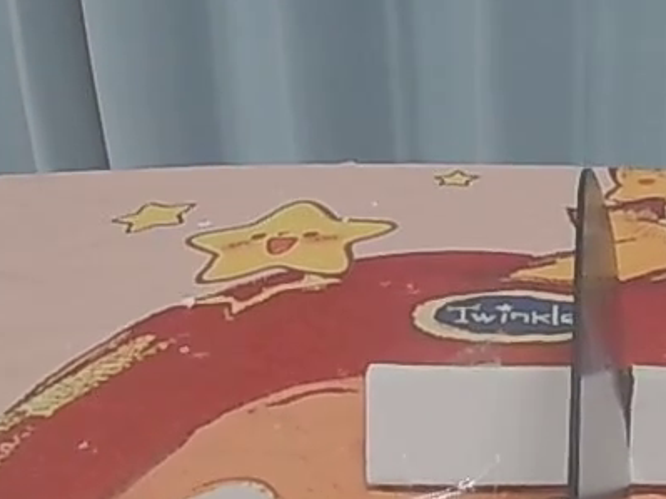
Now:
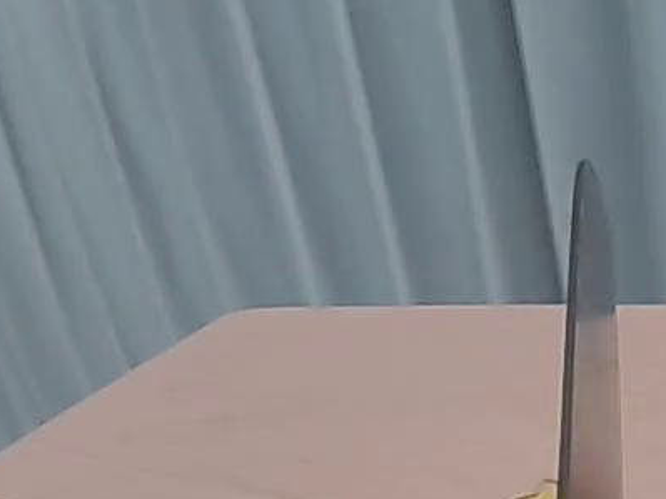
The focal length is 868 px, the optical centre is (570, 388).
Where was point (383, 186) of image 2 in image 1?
out of view
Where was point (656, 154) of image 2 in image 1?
[217, 33]
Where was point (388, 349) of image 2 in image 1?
out of view
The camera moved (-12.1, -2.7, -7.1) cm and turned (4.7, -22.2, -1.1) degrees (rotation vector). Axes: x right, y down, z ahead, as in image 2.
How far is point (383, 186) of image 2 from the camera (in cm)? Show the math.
Same point in image 1: out of view, so can't triangulate
Estimated depth ≈ 118.1 cm
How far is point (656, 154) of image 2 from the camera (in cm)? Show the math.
Same point in image 1: (217, 33)
Lens distortion: too large to triangulate
Estimated depth ≈ 102.4 cm
